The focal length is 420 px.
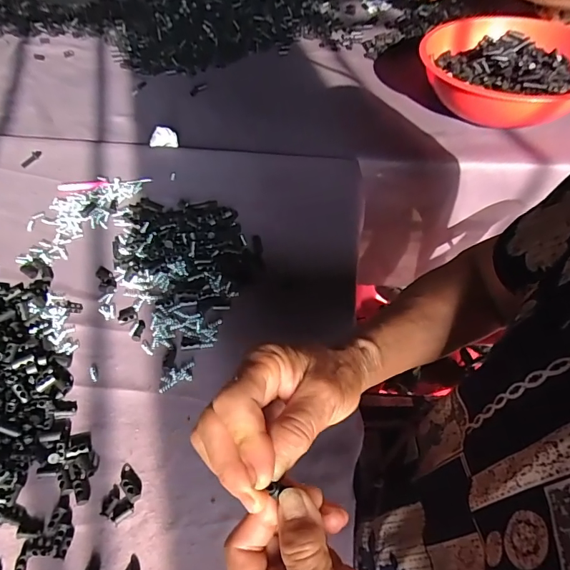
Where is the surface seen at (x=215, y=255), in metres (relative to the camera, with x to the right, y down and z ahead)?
(-0.077, -0.031, 0.462)

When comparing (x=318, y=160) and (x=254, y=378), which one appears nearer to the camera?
(x=254, y=378)

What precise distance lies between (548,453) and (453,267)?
0.651 feet

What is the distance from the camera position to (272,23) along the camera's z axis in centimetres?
87.4

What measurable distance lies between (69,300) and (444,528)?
0.389 metres

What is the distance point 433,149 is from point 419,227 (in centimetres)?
11.6

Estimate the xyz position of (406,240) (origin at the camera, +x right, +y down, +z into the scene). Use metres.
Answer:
(0.197, -0.070, 0.722)

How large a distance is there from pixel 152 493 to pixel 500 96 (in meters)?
0.617

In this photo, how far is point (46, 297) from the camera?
1.371 ft

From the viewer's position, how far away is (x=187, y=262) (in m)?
0.450

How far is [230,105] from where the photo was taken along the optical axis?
0.712 metres

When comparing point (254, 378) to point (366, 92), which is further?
point (366, 92)

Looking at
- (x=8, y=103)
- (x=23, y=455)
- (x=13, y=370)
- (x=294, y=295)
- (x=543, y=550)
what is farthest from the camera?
(x=8, y=103)

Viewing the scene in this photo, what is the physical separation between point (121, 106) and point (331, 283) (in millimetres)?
496

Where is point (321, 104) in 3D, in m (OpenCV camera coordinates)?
(0.056, -0.289, 0.723)

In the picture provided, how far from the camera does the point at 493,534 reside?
23.4cm

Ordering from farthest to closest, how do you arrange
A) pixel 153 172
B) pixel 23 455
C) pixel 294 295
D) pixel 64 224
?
pixel 153 172 > pixel 64 224 > pixel 294 295 > pixel 23 455

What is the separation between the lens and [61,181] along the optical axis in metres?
0.553

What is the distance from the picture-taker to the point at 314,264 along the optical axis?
464 millimetres

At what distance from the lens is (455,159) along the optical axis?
61.8cm

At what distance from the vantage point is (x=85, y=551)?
279 millimetres

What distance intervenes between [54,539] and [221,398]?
197mm

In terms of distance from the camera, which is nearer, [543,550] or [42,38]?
[543,550]
